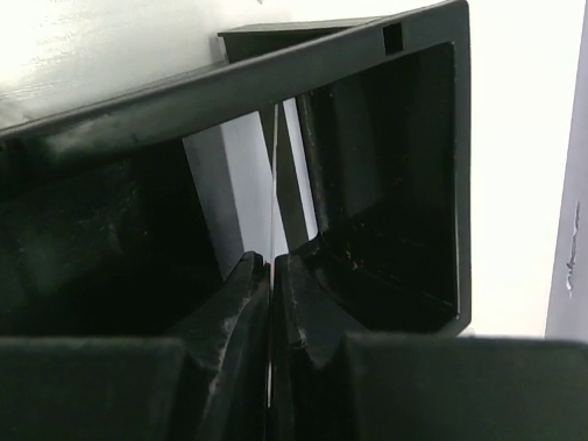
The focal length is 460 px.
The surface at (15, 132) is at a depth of 6.8 cm.
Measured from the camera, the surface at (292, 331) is 7.9 cm away.
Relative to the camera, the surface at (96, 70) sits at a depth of 14.2 cm.
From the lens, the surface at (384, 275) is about 19.4 cm away.
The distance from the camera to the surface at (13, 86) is 12.9 cm.
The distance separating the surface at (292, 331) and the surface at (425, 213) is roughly 9.8 cm.
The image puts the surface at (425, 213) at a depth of 16.3 cm.
